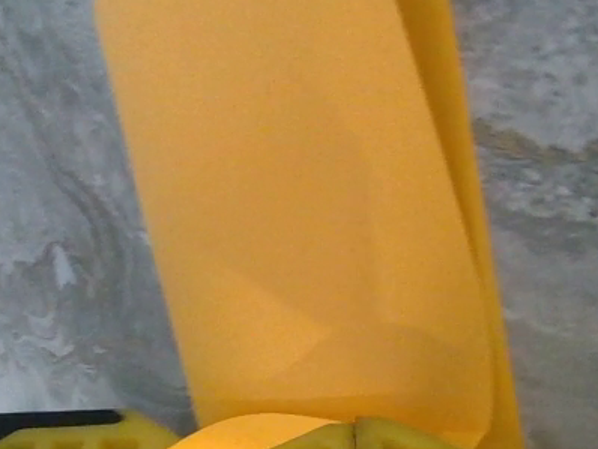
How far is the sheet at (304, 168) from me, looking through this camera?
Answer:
The depth is 115 millimetres.
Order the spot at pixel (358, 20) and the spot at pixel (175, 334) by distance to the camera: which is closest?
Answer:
The spot at pixel (358, 20) is closest.
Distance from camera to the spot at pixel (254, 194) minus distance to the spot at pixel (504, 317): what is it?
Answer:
Just about 45 millimetres.
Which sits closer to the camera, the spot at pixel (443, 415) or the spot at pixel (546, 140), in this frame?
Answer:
The spot at pixel (546, 140) sits closer.
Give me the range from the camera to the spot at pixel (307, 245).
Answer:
Somewhere near 118 millimetres.
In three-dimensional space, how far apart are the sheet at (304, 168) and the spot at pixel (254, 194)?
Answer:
My estimate is 18 millimetres.
